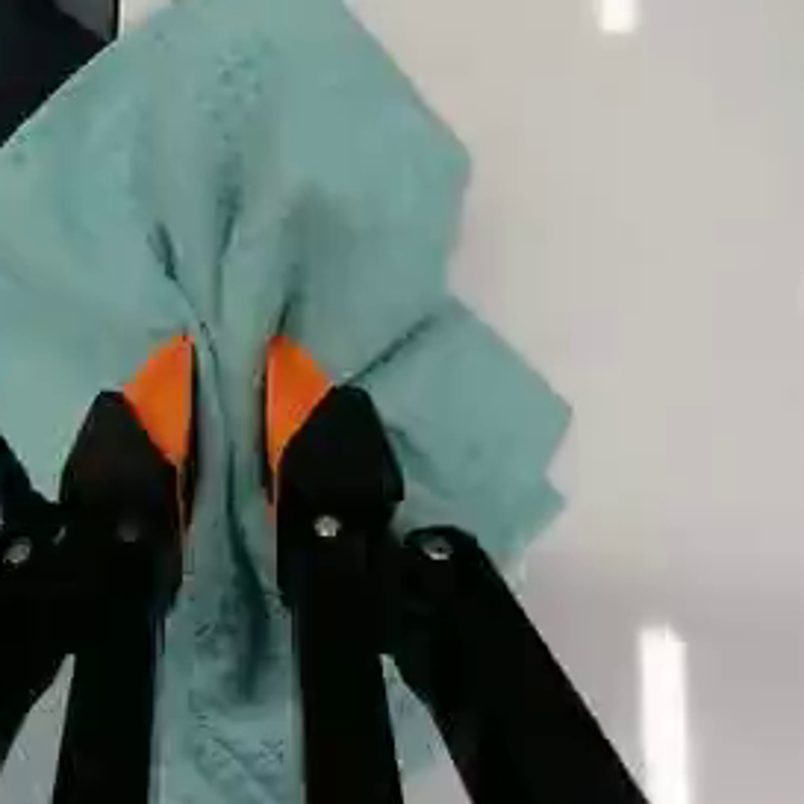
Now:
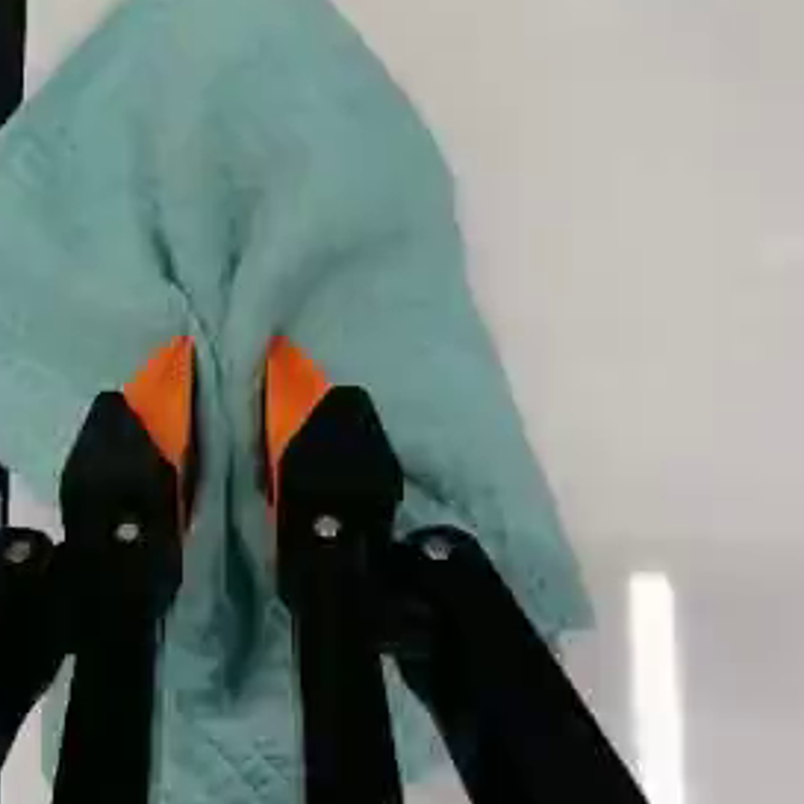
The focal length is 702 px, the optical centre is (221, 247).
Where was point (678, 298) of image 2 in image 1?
[788, 466]
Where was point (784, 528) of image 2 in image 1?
out of view
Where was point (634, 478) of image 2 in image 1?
[743, 659]
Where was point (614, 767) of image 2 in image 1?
on the gripper
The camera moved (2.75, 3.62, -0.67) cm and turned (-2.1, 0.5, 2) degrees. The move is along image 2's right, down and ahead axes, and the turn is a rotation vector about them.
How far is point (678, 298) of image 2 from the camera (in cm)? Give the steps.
Match in image 1: (788, 466)
Lens distortion: small
Without the rotation = (788, 466) rotated by (2.1, -0.5, -2) degrees = (779, 417)
Parallax in y = 417 - 298 = 119 px
Pixels from centre = 417 - 247 = 170 px
Depth = (focal length · move down - pixels from centre · move ahead) / parallax = (702 · 3.62 - 170 · (-0.67)) / 119 = (2541.24 - (-113.9)) / 119 = 2655.14 / 119 = 22.3 cm
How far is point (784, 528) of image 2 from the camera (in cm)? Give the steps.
Match in image 1: out of view, so can't triangulate
Estimated depth ≈ 20.8 cm
